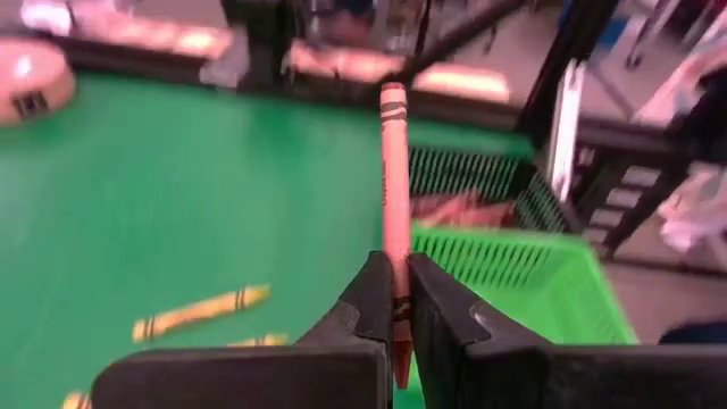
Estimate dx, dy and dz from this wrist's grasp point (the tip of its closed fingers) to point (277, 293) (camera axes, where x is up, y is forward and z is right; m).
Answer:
(-0.048, 0.179, -0.080)

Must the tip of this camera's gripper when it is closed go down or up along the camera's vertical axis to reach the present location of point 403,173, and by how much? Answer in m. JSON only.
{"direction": "up", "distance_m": 0.029}

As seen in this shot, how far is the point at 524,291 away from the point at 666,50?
10.689 feet

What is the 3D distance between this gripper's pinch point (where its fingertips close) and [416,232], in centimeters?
16.8

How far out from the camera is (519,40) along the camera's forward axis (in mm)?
2492

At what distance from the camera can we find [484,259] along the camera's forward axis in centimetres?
28.9

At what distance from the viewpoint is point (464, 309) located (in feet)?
0.230

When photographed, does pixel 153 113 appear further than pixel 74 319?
Yes

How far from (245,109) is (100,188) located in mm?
190

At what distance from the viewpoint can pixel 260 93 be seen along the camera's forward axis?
483 millimetres

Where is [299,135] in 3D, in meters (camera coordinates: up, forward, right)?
(0.087, 0.440, -0.081)

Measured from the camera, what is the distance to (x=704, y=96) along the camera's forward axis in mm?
479

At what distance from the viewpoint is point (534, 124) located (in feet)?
1.547

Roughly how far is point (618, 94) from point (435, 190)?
2.160m

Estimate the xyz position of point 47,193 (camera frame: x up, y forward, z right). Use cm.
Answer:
(1.3, 33.0, -29.0)

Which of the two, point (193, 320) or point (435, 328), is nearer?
point (435, 328)

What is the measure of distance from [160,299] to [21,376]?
8.4cm

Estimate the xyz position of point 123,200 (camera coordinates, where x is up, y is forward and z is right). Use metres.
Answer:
(0.007, 0.335, -0.224)

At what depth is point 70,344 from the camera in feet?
0.794

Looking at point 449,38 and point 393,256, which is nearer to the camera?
point 393,256

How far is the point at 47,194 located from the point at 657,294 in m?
1.559

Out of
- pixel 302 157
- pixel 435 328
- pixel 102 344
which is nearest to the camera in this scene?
pixel 435 328

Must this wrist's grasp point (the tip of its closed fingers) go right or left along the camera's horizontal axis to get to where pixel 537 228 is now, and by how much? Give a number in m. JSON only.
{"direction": "right", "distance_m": 0.152}

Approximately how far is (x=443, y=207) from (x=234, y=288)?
205 millimetres

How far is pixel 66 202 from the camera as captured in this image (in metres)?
0.325

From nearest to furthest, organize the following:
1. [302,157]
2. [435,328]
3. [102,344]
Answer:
[435,328] → [102,344] → [302,157]

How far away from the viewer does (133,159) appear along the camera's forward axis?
1.233ft
